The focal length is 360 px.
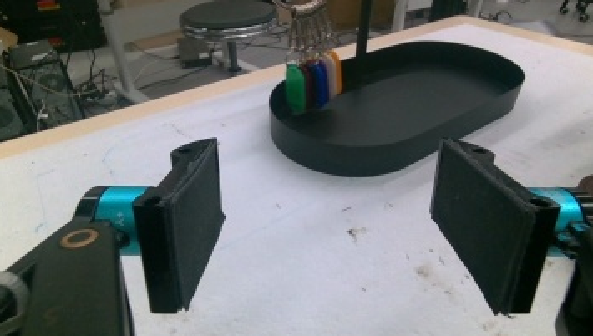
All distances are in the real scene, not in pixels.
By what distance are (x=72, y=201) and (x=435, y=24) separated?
2.076 feet

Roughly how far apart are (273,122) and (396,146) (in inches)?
4.20

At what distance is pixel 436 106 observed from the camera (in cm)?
38.5

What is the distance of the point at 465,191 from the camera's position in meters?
0.093

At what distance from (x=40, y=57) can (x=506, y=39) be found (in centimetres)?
152.4

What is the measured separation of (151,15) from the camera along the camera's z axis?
1.613 meters

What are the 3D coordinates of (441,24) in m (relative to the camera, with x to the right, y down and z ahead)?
(0.264, -0.261, 0.650)

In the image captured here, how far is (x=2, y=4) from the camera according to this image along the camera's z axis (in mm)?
2017

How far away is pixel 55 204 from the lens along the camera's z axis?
27.4 cm

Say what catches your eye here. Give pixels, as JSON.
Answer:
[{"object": "key ring", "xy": [309, 10]}]

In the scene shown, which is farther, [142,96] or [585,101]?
[142,96]

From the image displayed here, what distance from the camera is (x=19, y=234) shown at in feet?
0.820

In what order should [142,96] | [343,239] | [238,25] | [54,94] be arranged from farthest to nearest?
1. [142,96]
2. [54,94]
3. [238,25]
4. [343,239]

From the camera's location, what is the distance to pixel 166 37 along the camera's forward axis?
2.311 metres

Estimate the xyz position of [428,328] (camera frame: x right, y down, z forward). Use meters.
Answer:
(0.070, 0.085, 0.193)

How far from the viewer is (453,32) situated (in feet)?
1.925

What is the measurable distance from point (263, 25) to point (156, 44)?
1528 mm

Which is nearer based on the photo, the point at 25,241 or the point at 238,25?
the point at 25,241
